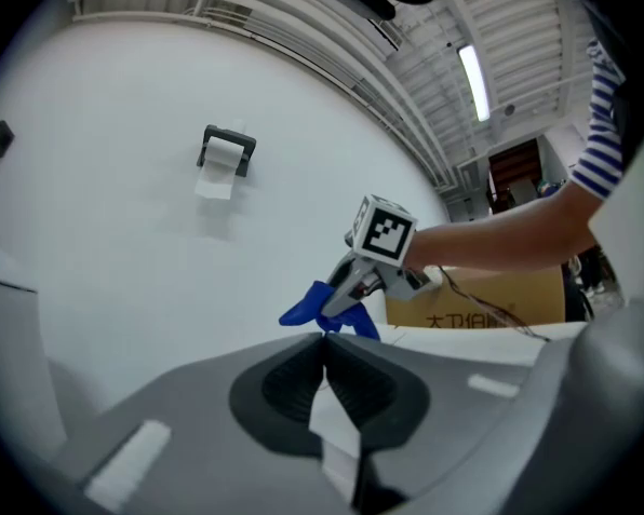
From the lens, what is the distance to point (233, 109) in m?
0.496

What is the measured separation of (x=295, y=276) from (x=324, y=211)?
1.080ft

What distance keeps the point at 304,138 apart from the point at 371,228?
810mm

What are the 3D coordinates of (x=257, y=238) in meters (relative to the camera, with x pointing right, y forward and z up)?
(-0.202, 0.488, 0.061)

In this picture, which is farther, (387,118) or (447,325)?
(387,118)

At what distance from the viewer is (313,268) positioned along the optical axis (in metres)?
0.601

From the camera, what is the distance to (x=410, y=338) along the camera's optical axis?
340mm

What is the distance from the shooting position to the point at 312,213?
0.653 meters

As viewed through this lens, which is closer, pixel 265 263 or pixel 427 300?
pixel 265 263

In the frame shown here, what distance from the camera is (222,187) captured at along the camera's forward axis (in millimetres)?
392

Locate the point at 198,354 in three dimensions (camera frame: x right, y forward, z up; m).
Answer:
(-0.314, 0.322, -0.253)

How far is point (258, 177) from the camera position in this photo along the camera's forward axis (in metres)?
0.529

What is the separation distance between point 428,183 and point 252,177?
3.297 metres

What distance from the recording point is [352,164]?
3.136 ft

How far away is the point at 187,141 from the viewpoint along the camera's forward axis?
374mm

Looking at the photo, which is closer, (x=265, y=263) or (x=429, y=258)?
(x=429, y=258)

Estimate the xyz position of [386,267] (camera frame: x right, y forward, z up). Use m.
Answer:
(0.084, 0.206, -0.013)

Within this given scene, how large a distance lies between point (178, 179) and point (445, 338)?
821mm

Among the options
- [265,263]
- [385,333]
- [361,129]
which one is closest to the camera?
[385,333]

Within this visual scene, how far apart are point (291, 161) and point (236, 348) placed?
28.57 inches

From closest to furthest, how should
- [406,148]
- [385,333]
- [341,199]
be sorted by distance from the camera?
[385,333] < [341,199] < [406,148]

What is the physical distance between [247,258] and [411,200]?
1.727 meters

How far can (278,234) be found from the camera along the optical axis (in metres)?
0.535
